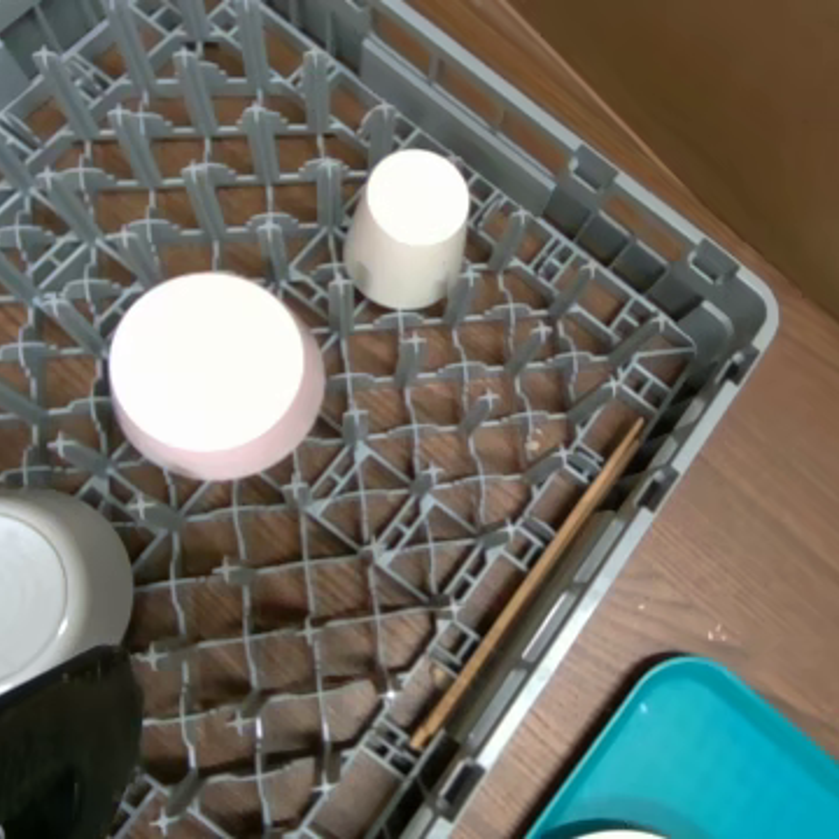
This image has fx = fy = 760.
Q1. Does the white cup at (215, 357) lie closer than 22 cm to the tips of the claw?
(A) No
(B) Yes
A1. A

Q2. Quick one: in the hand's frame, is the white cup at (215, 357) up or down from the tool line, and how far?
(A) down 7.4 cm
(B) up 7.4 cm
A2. A

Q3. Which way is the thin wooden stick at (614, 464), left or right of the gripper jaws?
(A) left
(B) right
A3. B

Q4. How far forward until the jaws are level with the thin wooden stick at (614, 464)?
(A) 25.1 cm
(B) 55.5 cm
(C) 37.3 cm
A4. C

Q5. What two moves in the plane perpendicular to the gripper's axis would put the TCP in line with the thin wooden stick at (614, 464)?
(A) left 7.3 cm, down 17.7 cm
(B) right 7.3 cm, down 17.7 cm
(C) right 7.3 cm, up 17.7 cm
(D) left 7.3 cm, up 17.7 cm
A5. B

